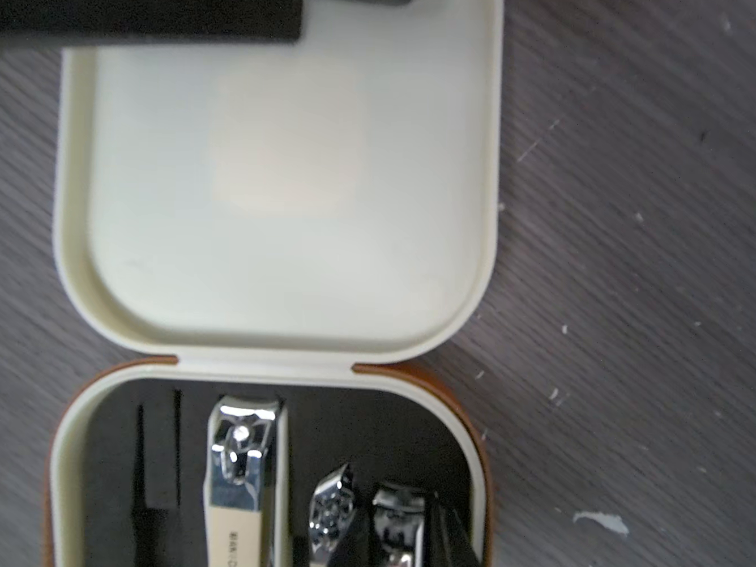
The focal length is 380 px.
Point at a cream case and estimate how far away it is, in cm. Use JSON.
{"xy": [276, 183], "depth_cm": 9.9}
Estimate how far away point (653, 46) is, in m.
0.096
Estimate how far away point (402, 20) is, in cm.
9.6
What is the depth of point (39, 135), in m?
0.100
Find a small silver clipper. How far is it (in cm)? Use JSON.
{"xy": [397, 502], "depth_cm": 9.0}
